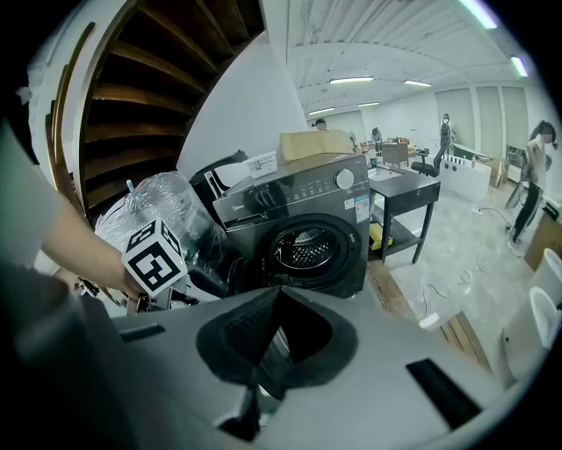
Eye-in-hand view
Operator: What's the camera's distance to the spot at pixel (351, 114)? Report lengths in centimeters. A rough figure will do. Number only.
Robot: 427
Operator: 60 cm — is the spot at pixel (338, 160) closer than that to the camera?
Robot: Yes
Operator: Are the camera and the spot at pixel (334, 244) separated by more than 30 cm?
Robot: Yes
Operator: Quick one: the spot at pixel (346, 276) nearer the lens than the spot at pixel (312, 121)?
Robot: Yes
